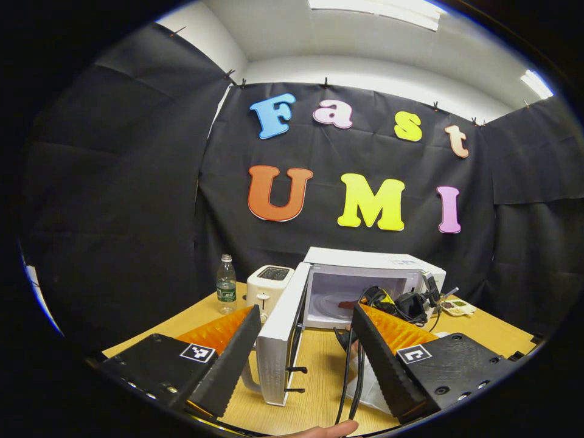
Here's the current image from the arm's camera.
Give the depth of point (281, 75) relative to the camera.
0.986 m
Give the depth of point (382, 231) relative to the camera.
0.848 m
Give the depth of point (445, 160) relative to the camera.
0.803 m
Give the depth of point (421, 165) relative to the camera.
0.844 m
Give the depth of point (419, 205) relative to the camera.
0.826 m
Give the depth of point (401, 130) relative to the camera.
0.878 m
